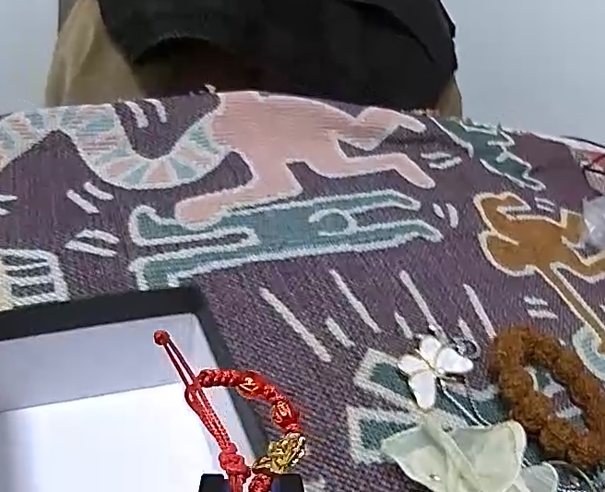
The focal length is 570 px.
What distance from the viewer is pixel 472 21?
1306mm

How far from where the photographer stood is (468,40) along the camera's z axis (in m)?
1.325

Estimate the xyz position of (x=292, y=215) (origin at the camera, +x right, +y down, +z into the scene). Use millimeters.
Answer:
(-6, -21, 393)

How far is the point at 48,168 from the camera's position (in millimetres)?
384

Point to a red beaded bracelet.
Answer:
[254, 441]

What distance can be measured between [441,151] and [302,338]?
0.312 meters

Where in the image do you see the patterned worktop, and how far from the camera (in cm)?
[58, 218], 34.0 cm

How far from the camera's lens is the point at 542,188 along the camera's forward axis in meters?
0.545

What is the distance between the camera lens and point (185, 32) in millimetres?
565

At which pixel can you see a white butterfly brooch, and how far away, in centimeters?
(441,358), 28.8 centimeters

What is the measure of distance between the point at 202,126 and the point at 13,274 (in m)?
0.210

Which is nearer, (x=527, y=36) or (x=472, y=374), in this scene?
(x=472, y=374)

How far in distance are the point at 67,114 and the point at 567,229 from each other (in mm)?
435

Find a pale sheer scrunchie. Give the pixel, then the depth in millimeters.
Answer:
(473,487), 210 millimeters

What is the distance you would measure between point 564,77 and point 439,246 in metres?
0.908

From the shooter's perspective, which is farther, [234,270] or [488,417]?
[234,270]

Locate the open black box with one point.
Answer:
(77, 450)

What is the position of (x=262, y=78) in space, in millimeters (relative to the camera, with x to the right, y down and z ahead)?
(-45, -203, 667)

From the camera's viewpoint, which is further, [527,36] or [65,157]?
[527,36]

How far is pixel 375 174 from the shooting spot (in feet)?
1.557

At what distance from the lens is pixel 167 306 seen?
222 mm

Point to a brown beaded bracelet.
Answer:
(551, 393)

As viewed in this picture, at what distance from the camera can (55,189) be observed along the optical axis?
0.367 m
